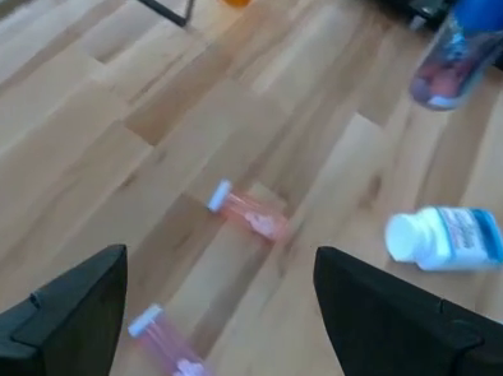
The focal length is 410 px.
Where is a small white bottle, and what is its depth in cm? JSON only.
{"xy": [442, 237], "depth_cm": 33.2}
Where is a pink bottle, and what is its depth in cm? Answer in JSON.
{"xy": [151, 326], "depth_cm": 29.3}
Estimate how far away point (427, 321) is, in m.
0.066
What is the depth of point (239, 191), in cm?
36.2
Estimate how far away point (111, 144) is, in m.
0.360
